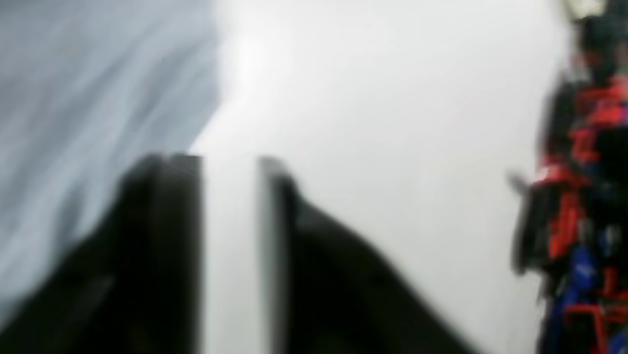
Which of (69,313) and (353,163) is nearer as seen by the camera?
(69,313)

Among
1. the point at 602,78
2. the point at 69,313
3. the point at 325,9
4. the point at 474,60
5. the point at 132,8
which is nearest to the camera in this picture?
the point at 69,313

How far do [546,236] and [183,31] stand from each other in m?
0.399

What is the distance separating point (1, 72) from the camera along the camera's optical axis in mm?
161

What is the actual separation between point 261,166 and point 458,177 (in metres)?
0.209

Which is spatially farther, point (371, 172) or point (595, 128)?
point (595, 128)

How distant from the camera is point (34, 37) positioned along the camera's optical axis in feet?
0.560

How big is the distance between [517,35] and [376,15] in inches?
9.67

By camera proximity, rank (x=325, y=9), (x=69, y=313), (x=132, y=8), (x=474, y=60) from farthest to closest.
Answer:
1. (x=474, y=60)
2. (x=325, y=9)
3. (x=132, y=8)
4. (x=69, y=313)

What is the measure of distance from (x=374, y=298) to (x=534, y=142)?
520mm

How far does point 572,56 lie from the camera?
2.216ft

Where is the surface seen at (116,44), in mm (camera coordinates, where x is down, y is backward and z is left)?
(-47, -196, 71)

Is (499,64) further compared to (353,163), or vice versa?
(499,64)

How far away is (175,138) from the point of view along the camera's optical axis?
215mm

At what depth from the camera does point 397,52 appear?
1.195 feet

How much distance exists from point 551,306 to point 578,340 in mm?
36

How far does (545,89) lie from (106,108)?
1.666ft

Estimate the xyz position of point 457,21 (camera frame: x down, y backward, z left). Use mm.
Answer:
(-111, -439, -101)

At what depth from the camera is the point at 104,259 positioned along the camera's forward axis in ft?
0.268

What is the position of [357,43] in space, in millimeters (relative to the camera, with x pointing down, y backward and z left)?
(-73, -326, -22)

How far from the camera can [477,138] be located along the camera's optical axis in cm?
45.3

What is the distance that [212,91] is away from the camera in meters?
0.234

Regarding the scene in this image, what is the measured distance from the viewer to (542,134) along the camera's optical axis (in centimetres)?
57.7
